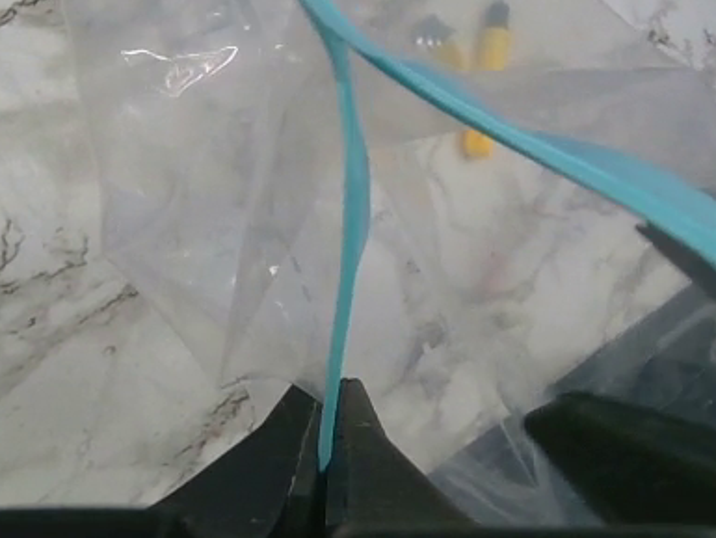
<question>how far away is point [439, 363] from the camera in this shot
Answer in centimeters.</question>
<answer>44.8 cm</answer>
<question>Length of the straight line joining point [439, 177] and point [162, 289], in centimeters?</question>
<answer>18.8 cm</answer>
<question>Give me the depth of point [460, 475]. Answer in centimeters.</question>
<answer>45.5 cm</answer>
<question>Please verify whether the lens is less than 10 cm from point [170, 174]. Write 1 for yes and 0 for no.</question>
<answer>0</answer>
